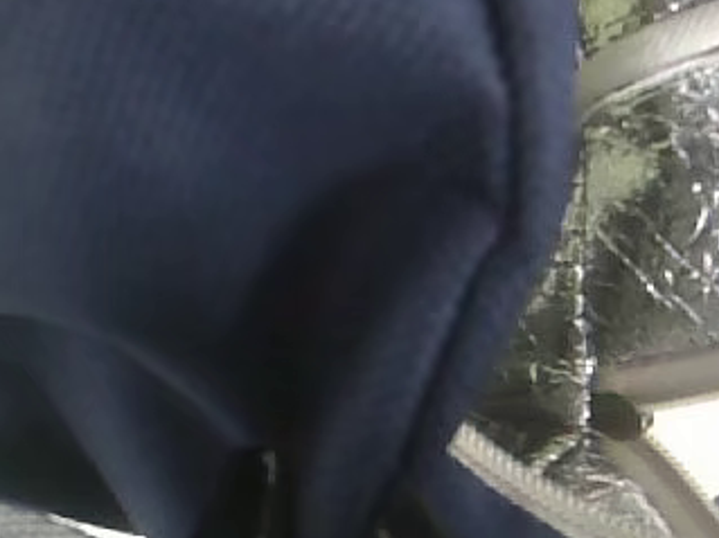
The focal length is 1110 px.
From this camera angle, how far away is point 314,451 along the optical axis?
4.16 inches

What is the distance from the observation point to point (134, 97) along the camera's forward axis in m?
0.103

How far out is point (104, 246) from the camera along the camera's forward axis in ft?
0.370

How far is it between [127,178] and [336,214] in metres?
0.021

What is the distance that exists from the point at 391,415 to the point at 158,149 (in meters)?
0.034

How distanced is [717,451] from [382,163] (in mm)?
273

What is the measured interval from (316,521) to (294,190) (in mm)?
32

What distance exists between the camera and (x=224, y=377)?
0.119m

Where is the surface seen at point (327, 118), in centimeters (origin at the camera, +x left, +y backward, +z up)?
(0.3, -10.4, 1.4)

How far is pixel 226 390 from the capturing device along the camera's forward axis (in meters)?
0.118

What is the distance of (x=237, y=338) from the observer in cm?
11.8

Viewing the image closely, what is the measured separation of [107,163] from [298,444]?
0.110ft

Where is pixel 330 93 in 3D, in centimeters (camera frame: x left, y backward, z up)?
(0.3, -10.3, 1.6)

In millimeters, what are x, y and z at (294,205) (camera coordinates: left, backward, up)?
(7, -111, 6)

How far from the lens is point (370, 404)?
0.103 m

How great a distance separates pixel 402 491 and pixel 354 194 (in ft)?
0.094

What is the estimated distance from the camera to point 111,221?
0.365ft

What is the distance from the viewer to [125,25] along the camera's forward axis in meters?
0.099
